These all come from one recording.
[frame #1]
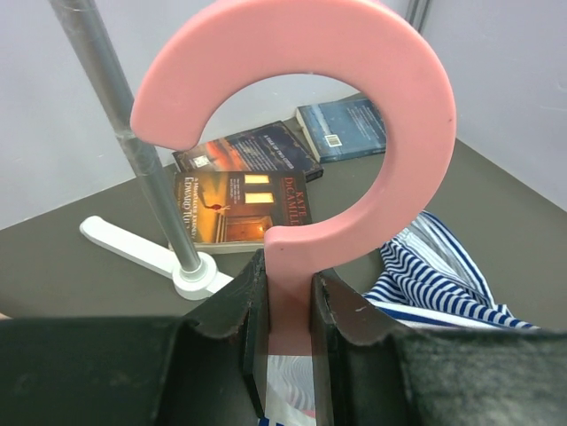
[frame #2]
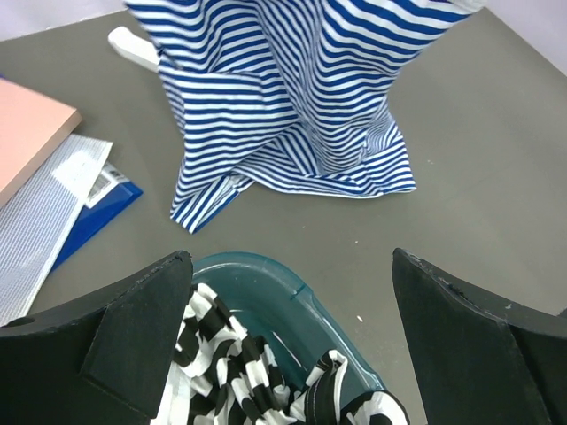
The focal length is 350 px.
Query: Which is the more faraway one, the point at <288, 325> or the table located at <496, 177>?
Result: the table located at <496, 177>
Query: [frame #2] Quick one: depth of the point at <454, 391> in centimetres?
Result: 9.1 centimeters
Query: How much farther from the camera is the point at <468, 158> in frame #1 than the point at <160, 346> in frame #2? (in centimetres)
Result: 51.6 centimeters
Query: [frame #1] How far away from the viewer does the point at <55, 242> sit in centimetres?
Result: 49.2 centimeters
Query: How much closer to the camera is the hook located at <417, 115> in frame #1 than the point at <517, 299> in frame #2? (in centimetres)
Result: 32.8 centimeters
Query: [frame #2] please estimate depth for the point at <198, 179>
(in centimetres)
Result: 37.5 centimeters
